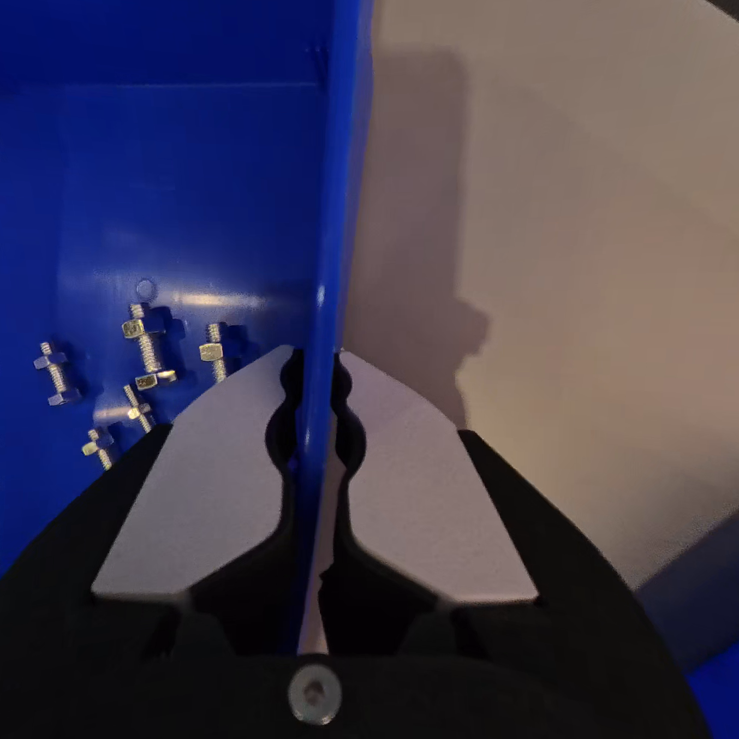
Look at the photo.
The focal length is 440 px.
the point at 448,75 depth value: 17 cm.
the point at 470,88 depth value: 17 cm.
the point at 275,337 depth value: 19 cm.
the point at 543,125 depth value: 17 cm.
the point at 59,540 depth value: 6 cm.
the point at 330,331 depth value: 9 cm.
